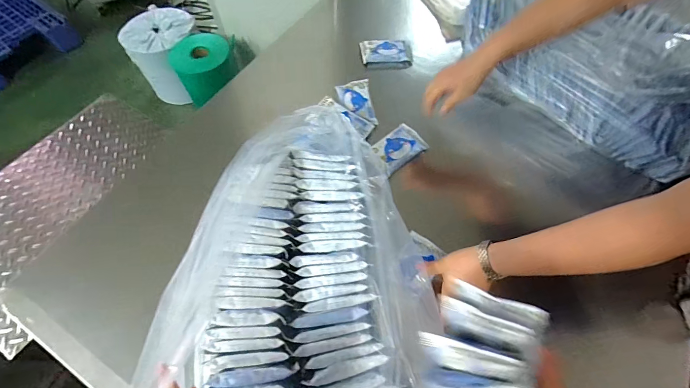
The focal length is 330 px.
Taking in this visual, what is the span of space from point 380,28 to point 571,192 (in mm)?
882

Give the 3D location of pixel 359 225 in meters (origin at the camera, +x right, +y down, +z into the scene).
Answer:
(0.026, 0.056, 0.590)

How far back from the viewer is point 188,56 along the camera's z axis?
5.093ft

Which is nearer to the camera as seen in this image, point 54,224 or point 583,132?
point 583,132

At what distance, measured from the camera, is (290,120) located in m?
0.607

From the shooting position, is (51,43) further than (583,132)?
Yes

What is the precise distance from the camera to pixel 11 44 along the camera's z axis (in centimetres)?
191.2

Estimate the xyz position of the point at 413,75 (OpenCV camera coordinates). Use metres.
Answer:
(0.214, -0.371, 1.035)

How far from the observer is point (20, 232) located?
0.920 m

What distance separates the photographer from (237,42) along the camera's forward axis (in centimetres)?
172.0

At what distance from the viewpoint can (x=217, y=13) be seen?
5.418 feet

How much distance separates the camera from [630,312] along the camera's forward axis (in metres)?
0.818

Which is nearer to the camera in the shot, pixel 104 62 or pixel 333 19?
pixel 333 19

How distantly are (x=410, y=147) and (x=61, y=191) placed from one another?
1.024 m

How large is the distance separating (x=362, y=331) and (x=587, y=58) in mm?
731

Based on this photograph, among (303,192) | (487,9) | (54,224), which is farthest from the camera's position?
(54,224)

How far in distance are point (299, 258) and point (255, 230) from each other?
0.095 meters

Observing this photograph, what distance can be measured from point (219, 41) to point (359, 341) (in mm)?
1521

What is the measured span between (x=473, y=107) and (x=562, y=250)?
58.4cm

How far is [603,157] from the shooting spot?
2.631 ft

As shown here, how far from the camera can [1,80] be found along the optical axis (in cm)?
190.6

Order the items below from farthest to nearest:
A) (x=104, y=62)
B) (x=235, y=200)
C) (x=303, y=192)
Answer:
(x=104, y=62) > (x=303, y=192) > (x=235, y=200)

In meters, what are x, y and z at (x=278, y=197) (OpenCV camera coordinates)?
(-0.123, 0.006, 0.615)
